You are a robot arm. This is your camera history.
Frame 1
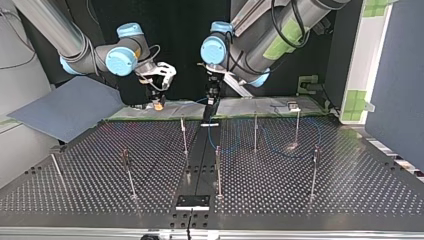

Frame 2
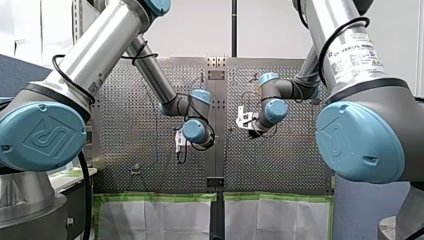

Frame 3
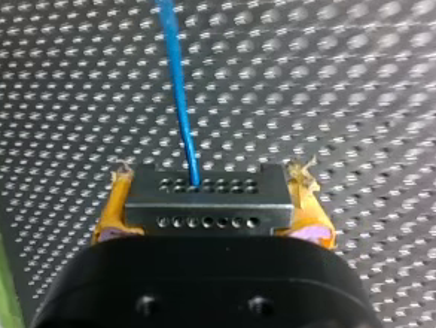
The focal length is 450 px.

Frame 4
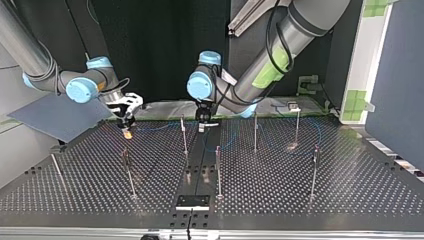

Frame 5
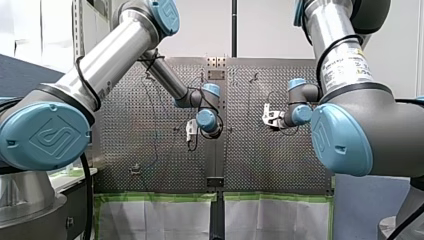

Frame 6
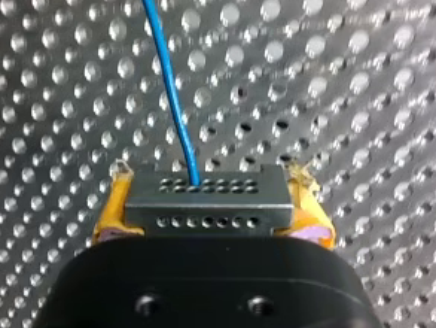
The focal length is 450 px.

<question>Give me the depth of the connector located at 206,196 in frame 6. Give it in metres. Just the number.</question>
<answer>0.111</answer>
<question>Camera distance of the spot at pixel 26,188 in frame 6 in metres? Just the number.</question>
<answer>0.287</answer>
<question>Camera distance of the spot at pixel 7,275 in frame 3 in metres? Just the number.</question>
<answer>0.572</answer>
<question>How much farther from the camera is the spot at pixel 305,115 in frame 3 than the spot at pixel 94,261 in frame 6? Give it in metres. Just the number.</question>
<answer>0.287</answer>
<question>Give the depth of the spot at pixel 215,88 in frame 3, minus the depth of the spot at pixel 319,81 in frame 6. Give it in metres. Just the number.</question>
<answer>0.144</answer>
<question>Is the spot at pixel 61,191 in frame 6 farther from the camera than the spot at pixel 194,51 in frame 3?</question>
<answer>no</answer>
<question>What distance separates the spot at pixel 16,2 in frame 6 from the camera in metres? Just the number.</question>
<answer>0.246</answer>
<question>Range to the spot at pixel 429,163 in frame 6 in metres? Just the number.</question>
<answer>0.233</answer>
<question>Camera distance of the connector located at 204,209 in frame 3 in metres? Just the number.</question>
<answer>0.108</answer>
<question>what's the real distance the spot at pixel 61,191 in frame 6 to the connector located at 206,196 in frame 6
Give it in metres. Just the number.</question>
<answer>0.197</answer>
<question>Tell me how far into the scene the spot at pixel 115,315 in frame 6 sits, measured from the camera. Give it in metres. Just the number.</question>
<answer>0.071</answer>
